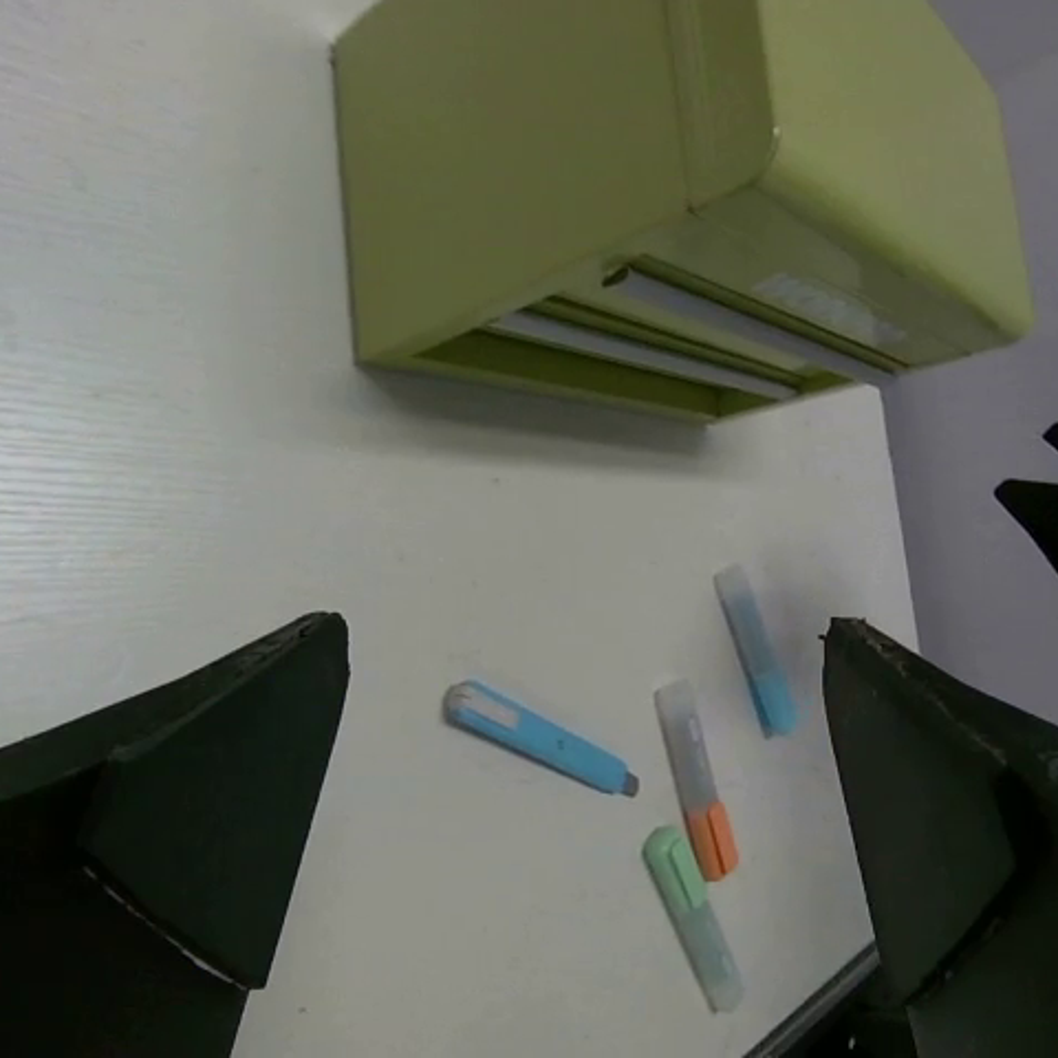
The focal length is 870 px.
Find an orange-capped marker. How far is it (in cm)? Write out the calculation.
Position in the image: (708, 825)
Edges: (669, 687), (722, 876)
Span in pixels = sqrt((722 - 669)**2 + (876 - 687)**2) = 196 px
Real span ~ 11.3 cm
Distance from the camera = focal length * real span / span in pixels = 870 * 11.3 / 196 = 50.2 cm
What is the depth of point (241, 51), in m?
0.35
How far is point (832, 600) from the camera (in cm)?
68.8
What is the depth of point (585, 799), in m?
0.44
